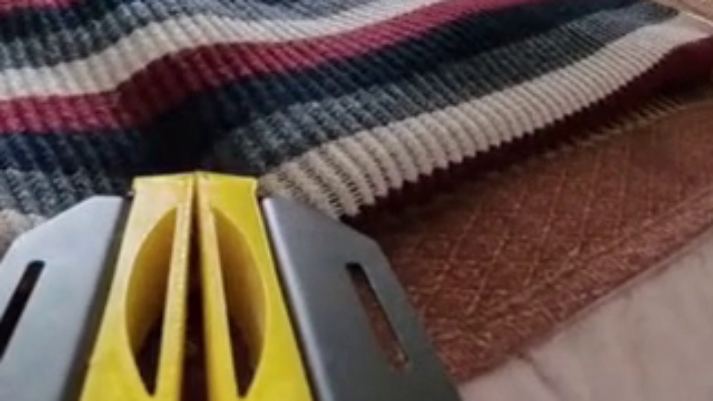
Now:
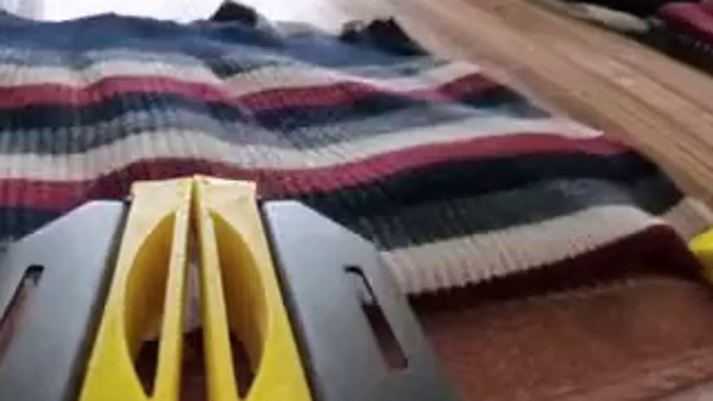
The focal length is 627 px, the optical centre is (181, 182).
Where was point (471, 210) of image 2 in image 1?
[503, 62]
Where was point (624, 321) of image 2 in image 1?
[668, 148]
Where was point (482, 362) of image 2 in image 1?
[566, 209]
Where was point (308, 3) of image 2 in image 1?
out of view
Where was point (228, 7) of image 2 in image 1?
out of view
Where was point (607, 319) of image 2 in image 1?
[646, 156]
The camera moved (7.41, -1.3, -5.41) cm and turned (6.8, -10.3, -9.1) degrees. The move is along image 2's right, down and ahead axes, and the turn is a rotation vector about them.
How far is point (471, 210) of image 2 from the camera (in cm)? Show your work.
Same point in image 1: (503, 62)
Lens distortion: too large to triangulate
Depth ≈ 34.5 cm
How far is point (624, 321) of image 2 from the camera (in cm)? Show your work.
Same point in image 1: (668, 148)
Lens distortion: too large to triangulate
Depth ≈ 30.4 cm
